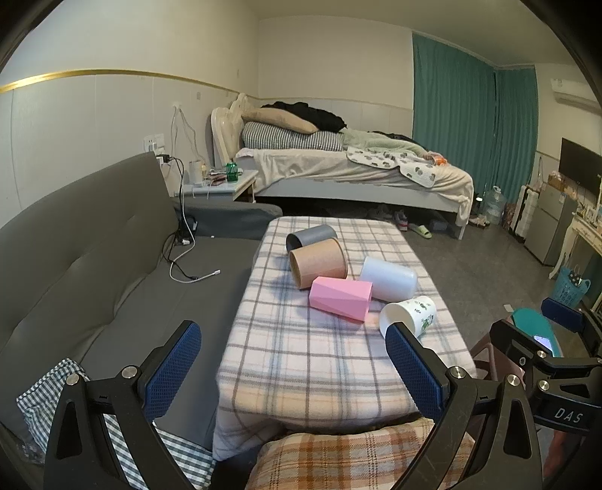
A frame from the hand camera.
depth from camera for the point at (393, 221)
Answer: Approx. 1.84 meters.
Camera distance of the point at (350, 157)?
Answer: Approx. 1.57 meters.
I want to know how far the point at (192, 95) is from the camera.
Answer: Approx. 1.17 meters.
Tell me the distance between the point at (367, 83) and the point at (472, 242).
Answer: Approx. 2.39 meters.
